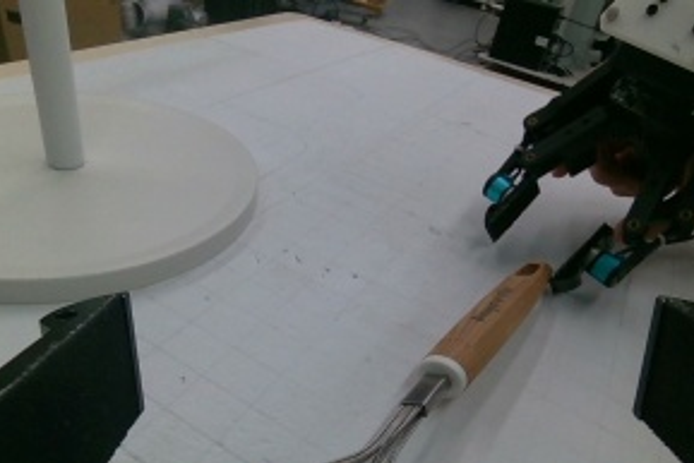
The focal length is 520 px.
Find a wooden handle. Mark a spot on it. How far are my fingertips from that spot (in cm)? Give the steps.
Where the fingertips would meet: pixel (380, 322), depth ~ 11.4 cm
Wooden handle: pixel (464, 351), depth ~ 20.9 cm
Ahead = object depth - fingertip depth = 20.9 - 11.4 = 9.5 cm
Right of the fingertips ~ 4.2 cm
Down from the fingertips ~ 1.8 cm
Total distance = sqrt(ahead**2 + right**2 + down**2) = sqrt(9.5**2 + 4.2**2 + 1.8**2) = 10.5 cm
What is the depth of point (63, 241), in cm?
23.3
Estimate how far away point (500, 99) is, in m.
0.55
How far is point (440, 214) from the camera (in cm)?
33.3
